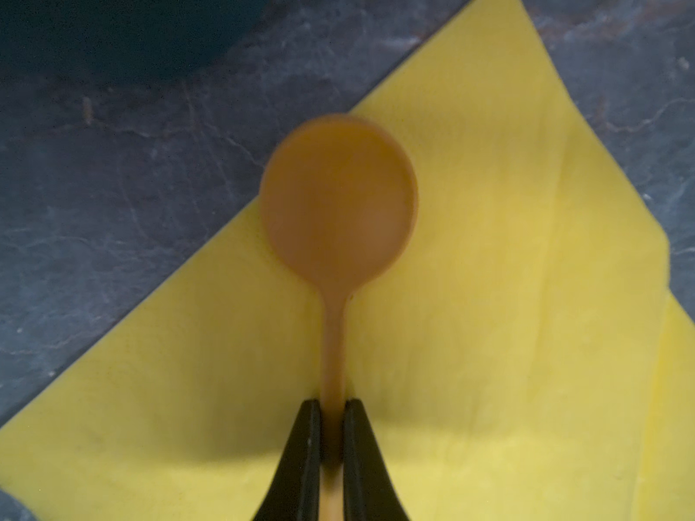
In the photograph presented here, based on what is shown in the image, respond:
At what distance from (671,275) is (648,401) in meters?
0.041

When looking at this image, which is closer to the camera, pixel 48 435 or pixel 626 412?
pixel 48 435

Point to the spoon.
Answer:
[336,202]

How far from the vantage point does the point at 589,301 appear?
0.098 metres

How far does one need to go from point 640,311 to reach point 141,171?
161mm

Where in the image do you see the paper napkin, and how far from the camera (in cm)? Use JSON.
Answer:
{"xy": [494, 315], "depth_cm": 9.7}

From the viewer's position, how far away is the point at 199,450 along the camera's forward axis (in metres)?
0.094

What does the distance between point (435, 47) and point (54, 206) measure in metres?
0.116

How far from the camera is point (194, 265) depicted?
0.277ft

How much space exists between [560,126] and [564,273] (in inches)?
1.64

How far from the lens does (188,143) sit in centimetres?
8.0

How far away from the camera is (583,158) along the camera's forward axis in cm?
9.2

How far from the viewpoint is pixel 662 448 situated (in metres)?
0.112

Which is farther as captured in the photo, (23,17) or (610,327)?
(610,327)

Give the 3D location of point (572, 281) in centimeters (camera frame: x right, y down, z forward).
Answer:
(7.0, 0.6, 9.6)

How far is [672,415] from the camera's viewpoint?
110mm

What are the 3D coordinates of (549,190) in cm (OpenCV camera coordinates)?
(6.0, -2.0, 9.1)

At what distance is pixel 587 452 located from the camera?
0.108 m
